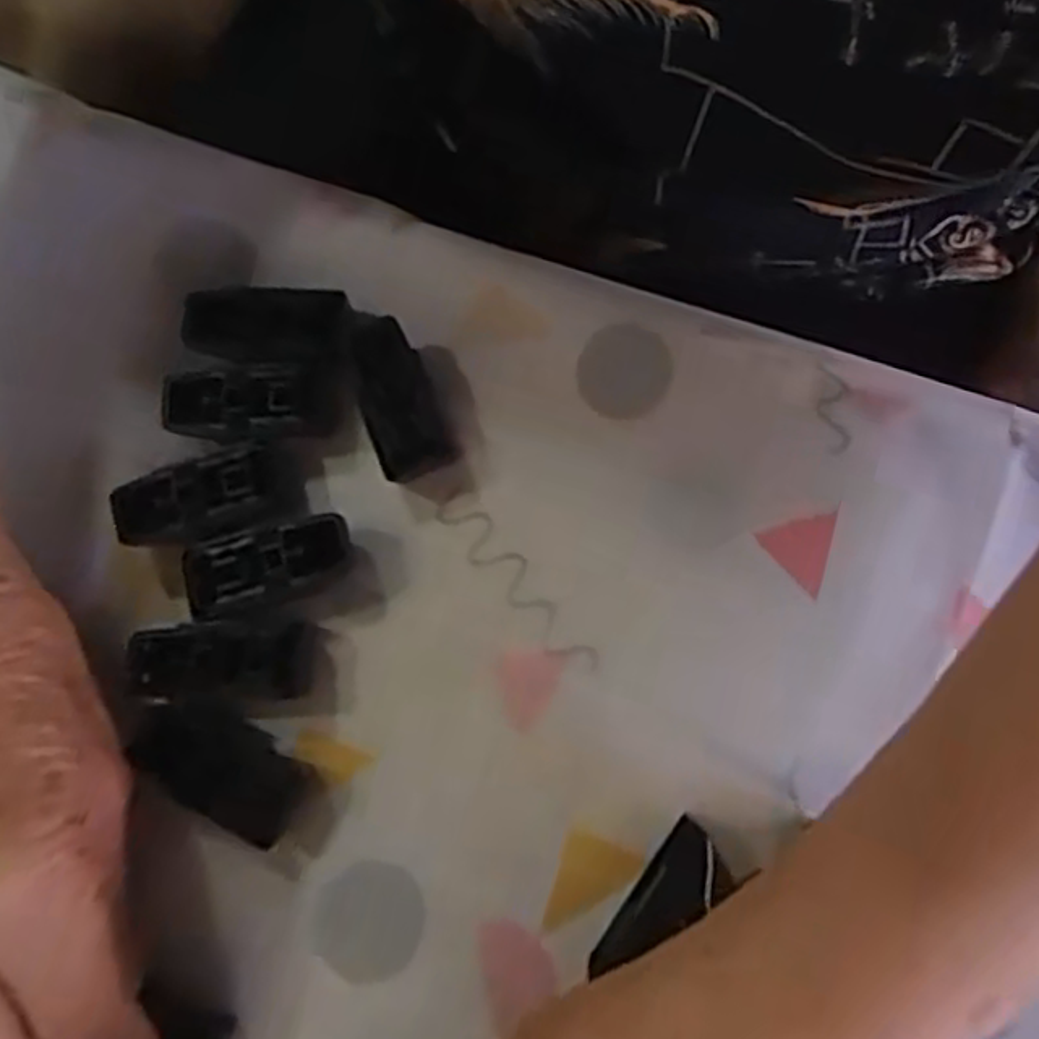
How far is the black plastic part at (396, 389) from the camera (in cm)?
32.7
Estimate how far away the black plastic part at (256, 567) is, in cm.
31.1
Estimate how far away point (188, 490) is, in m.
0.306
